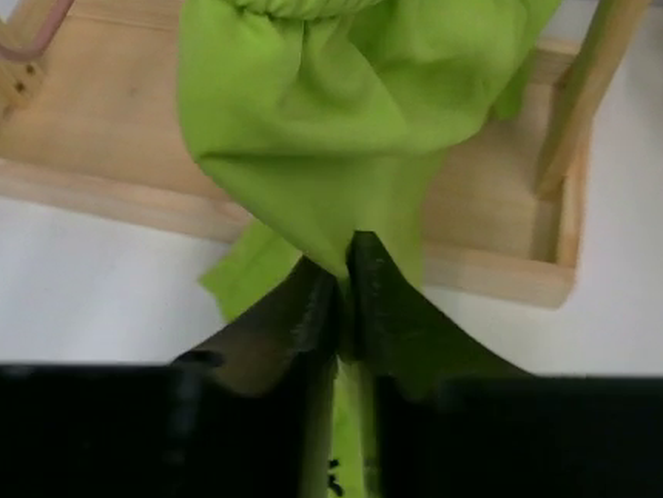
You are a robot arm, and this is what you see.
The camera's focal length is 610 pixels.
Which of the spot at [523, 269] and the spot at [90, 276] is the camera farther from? Between the spot at [523, 269] and the spot at [90, 276], the more distant from the lens is the spot at [90, 276].
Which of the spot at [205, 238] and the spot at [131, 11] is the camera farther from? Between the spot at [205, 238] and the spot at [131, 11], the more distant from the lens is the spot at [131, 11].
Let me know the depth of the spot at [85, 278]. The range from the camera to the spot at [85, 278] is 0.548 m.
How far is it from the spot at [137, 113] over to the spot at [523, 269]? The real-world distance between the spot at [137, 113] and the spot at [523, 269] is approximately 0.416 m.
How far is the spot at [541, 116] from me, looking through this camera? The spot at [541, 116] is at a depth of 0.541 m.
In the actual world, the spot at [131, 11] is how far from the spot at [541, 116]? Taking depth into account, the spot at [131, 11] and the spot at [541, 116] are 0.461 m apart.
